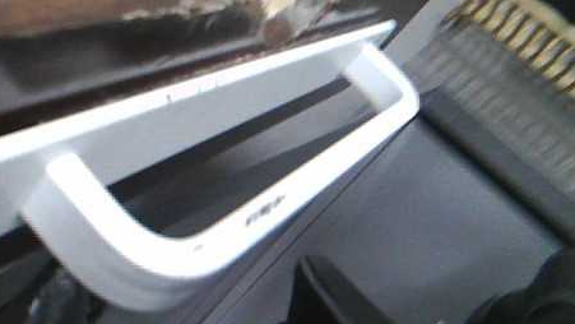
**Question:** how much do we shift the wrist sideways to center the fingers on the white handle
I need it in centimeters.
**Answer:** 0.5 cm to the left.

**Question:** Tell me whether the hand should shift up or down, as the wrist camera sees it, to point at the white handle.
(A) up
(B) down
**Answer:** (A) up

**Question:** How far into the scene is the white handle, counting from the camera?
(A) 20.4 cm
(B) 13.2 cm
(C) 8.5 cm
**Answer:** (C) 8.5 cm

